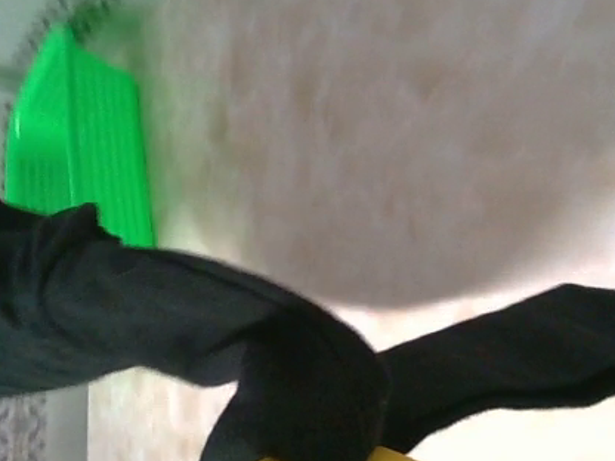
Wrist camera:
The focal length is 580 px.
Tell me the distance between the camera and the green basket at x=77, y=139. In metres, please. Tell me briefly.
Approximately 0.621 m.
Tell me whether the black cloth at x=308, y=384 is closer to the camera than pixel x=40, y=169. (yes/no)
Yes
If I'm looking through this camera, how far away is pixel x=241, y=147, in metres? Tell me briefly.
It's 0.542 m away.
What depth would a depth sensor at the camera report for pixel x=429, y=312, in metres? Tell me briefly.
The camera is 0.355 m from pixel x=429, y=312.
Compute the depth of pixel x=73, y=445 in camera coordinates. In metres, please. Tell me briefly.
It's 0.817 m away.
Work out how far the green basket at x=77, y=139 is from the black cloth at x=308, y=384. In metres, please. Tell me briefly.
My estimate is 0.597 m.
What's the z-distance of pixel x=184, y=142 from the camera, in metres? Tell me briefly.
The depth is 0.631 m.
